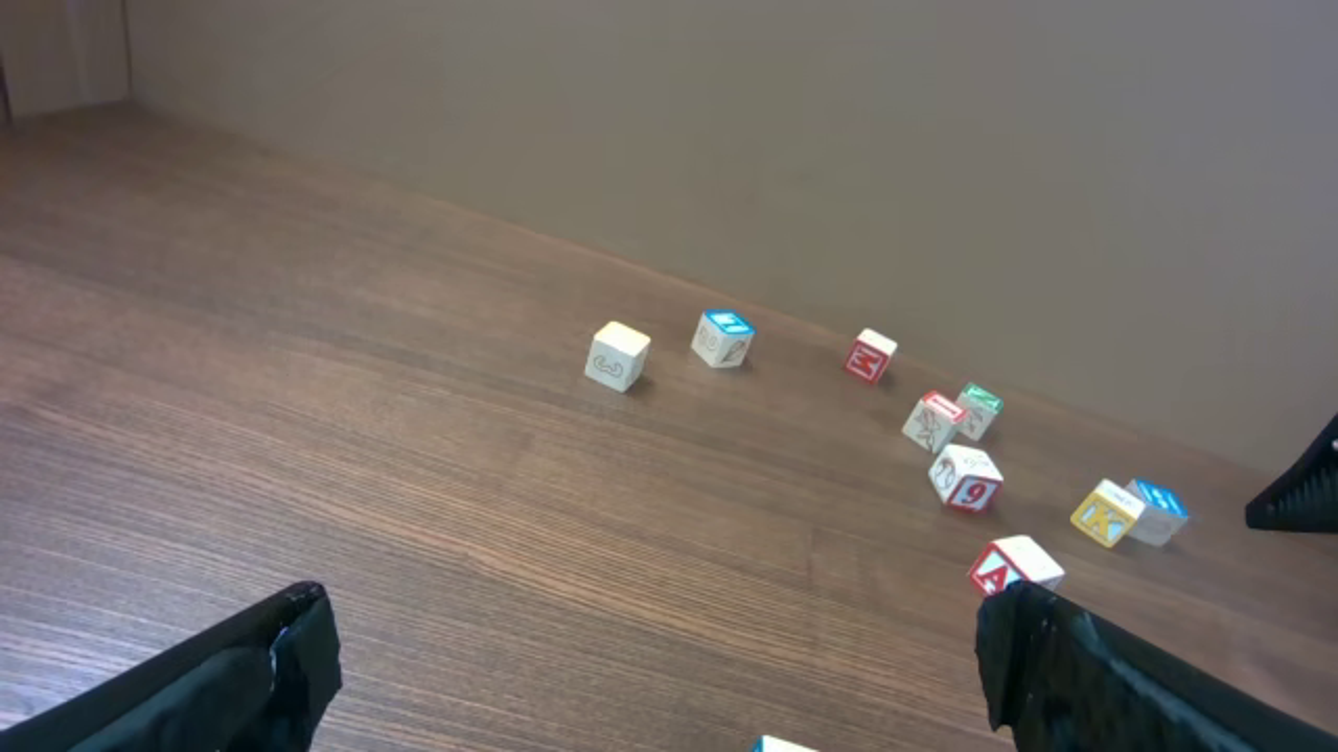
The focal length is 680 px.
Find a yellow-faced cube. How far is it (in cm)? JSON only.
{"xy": [1109, 512], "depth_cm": 45.1}
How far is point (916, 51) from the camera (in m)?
0.507
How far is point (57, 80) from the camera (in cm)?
53.9
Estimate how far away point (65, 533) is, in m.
0.250
